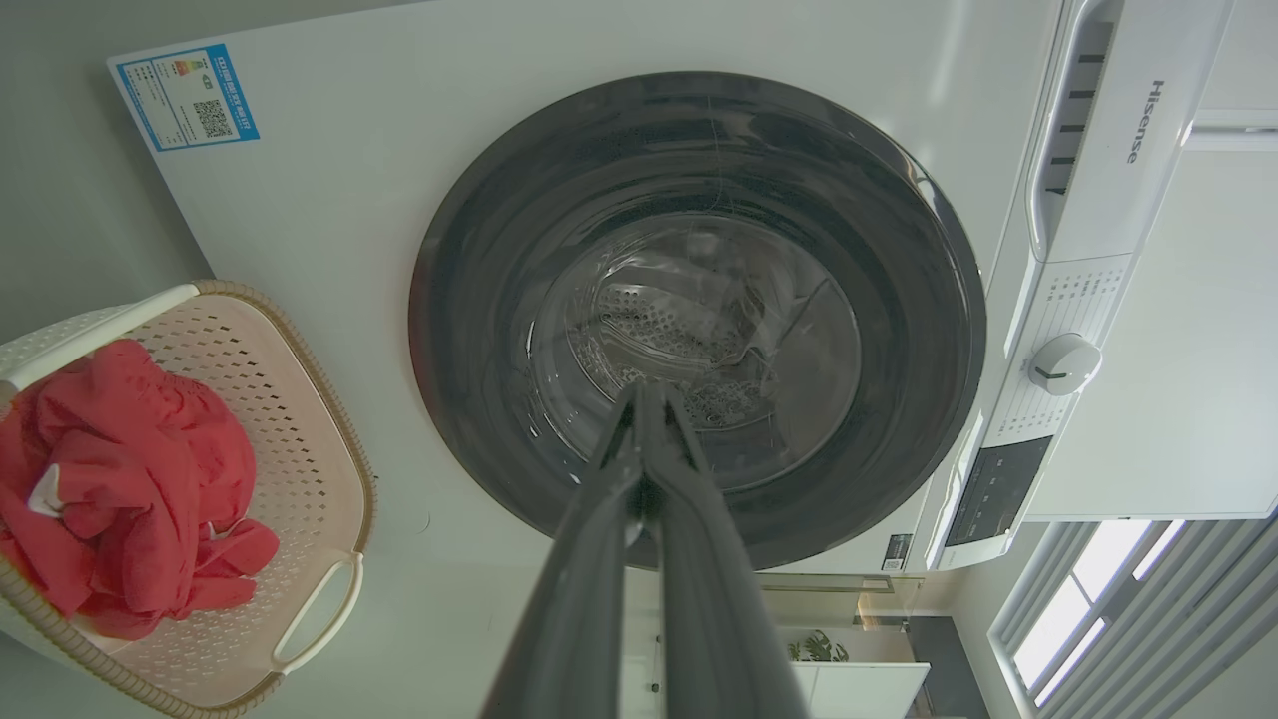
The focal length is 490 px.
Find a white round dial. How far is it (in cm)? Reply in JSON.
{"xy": [1063, 360], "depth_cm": 43.4}
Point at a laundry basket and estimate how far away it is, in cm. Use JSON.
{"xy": [299, 399], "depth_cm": 43.5}
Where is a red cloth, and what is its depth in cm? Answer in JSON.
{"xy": [121, 469], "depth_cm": 32.4}
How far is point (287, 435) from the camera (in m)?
0.443
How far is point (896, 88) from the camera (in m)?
0.326
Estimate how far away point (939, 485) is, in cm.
52.8
